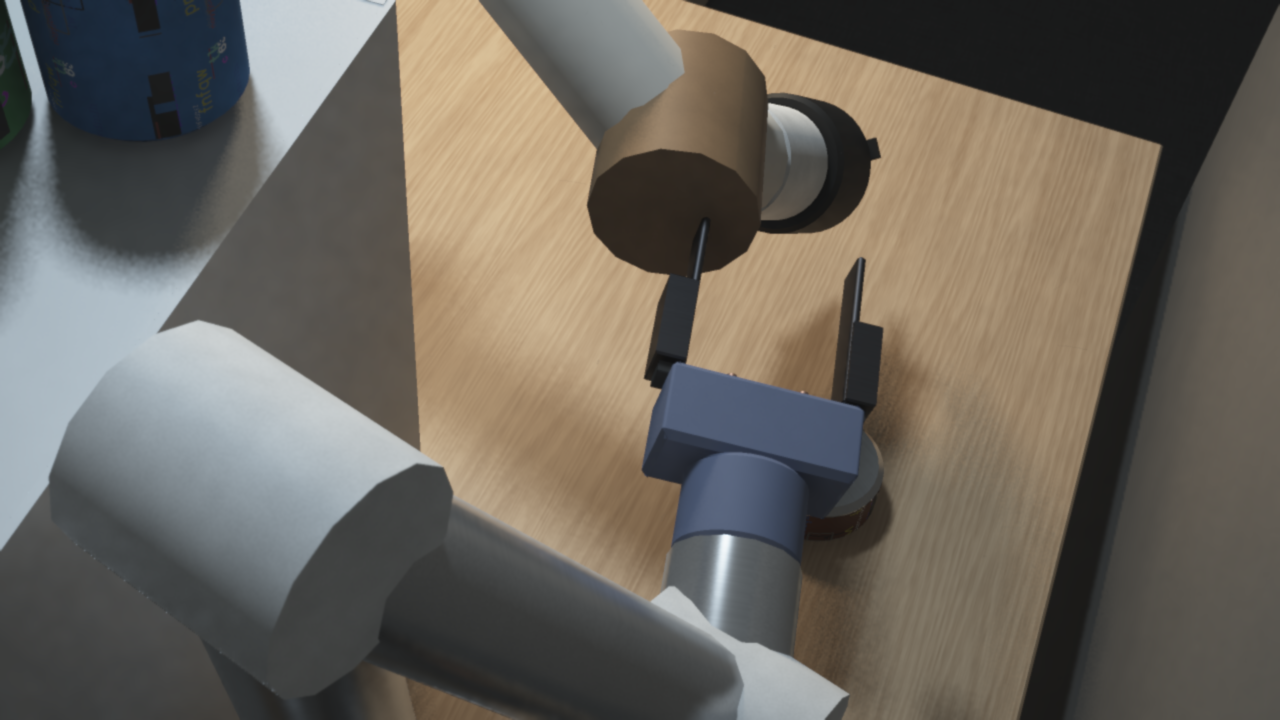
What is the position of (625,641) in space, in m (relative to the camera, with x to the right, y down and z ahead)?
(-0.005, 0.099, 0.532)

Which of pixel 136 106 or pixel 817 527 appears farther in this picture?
pixel 817 527

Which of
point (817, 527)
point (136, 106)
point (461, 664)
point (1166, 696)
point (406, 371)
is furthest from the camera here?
point (817, 527)

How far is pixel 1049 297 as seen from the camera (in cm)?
110.6

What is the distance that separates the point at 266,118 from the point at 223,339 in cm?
19.4

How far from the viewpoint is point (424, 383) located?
1008 millimetres

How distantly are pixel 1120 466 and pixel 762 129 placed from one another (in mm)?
483

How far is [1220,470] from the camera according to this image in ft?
2.465

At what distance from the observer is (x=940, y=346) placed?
1066 mm

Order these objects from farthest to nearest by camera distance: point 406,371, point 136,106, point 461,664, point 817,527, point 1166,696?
point 817,527 > point 406,371 > point 1166,696 > point 136,106 > point 461,664

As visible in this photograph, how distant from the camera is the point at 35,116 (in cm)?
59.9

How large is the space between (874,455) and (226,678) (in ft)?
1.796

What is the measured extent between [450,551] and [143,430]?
0.101 m

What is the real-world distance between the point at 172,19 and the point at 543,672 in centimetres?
27.2

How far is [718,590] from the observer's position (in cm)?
62.3

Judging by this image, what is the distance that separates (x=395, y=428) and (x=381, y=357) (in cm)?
7.3

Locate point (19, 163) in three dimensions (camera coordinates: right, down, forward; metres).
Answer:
(-0.239, -0.076, 0.581)

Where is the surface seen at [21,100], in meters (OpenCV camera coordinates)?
(-0.239, -0.100, 0.582)

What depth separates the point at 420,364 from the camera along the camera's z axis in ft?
3.341

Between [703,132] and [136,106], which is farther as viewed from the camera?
[703,132]

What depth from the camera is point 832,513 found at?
3.032 feet

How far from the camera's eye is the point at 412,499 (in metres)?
0.427

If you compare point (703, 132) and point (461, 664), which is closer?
point (461, 664)
